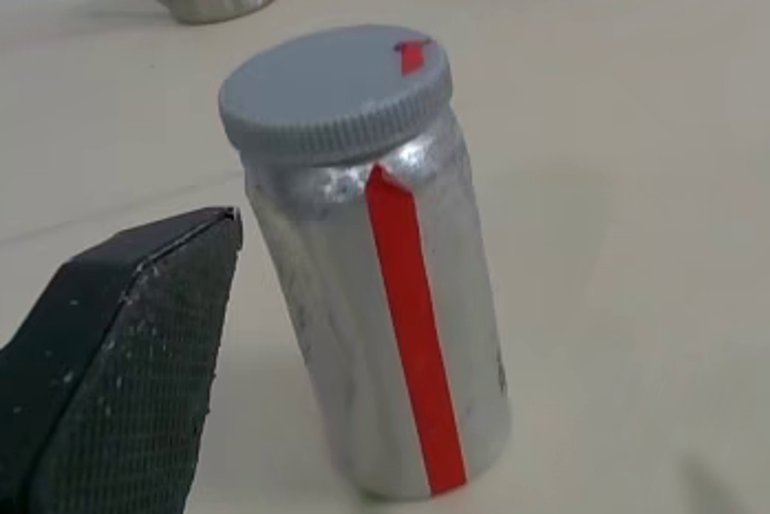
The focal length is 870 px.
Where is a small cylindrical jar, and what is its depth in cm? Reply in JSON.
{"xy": [343, 124], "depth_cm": 16.1}
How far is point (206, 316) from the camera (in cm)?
8.9
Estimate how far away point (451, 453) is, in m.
0.199
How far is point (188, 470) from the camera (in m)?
0.086
